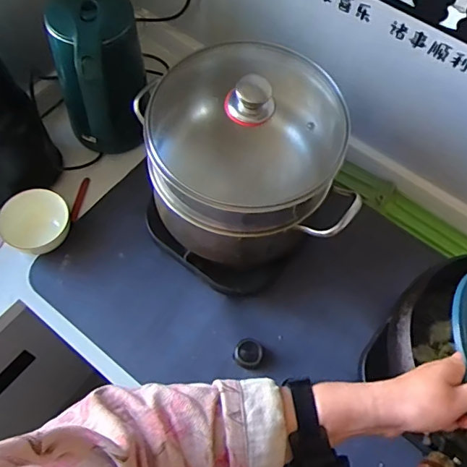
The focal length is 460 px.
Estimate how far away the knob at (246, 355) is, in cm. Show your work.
Opposite edges: (233, 353), (264, 353)
Physical size ≈ 4.7 cm
Apparent size = 264 − 233 = 31 px
Distance from the camera = focal length × physical size / apparent size = 460 × 4.7 / 31 = 69.7 cm
